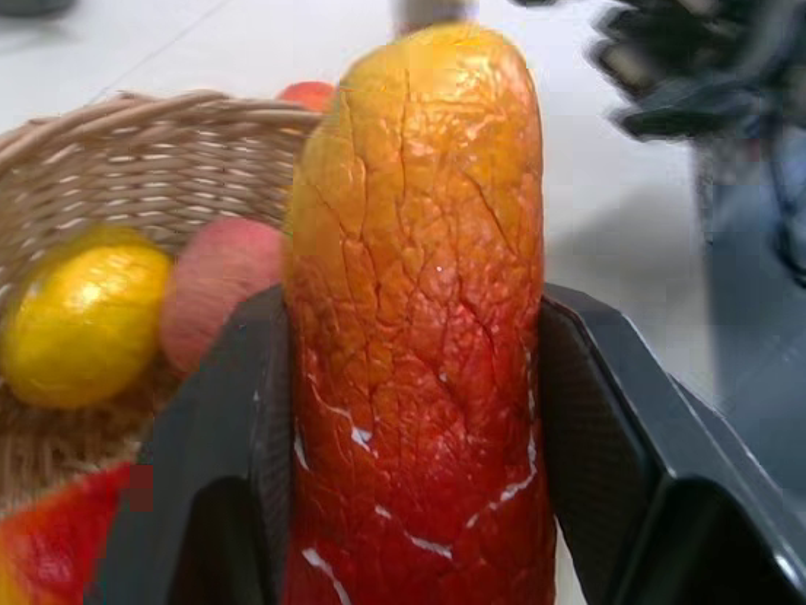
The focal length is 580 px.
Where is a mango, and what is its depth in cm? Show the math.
Location: (419, 298)
Edge pixels: (290, 314), (538, 314)
Span in the image = 538 - 290 = 248 px
True span: about 3.5 cm
Depth = focal length * true span / span in the image = 580 * 3.5 / 248 = 8.2 cm
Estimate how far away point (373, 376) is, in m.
0.075
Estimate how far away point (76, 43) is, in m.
0.421
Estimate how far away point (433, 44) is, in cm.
8.5
